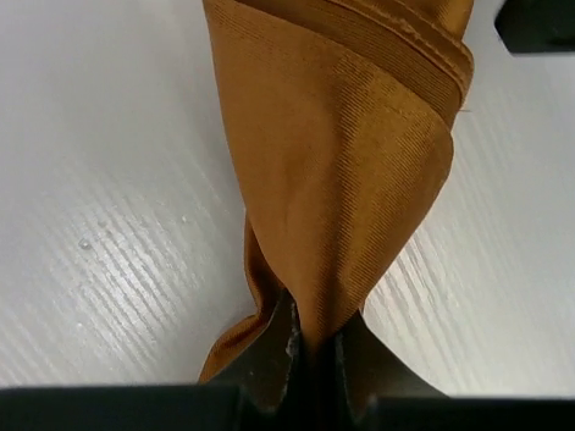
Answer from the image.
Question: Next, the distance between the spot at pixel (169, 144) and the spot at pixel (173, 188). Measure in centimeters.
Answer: About 1.3 cm apart.

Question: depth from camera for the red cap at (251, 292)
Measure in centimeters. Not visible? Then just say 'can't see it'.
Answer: can't see it

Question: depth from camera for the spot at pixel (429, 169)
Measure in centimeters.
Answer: Close to 10.6 cm.

